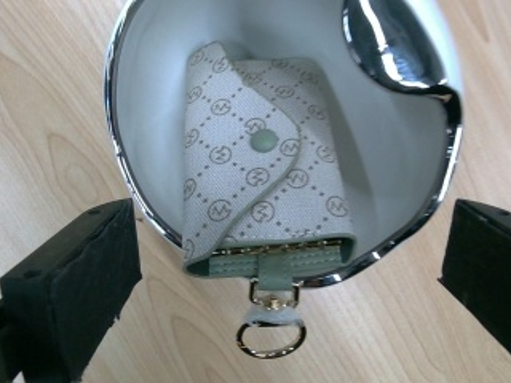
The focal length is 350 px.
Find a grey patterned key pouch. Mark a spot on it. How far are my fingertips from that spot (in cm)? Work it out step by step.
Where the fingertips would meet: at (288, 211), depth ≈ 11.2 cm
Grey patterned key pouch: at (267, 233), depth ≈ 12.1 cm
Ahead = object depth - fingertip depth = 12.1 - 11.2 = 0.9 cm
Right of the fingertips ≈ -0.7 cm
Down from the fingertips ≈ 0.8 cm
Straight-line distance = √(ahead² + right² + down²) = √(0.9² + (-0.7)² + 0.8²) = 1.4 cm
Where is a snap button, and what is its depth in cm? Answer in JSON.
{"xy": [262, 139], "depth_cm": 13.4}
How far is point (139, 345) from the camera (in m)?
0.204
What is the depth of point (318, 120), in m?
0.149
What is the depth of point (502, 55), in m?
0.245
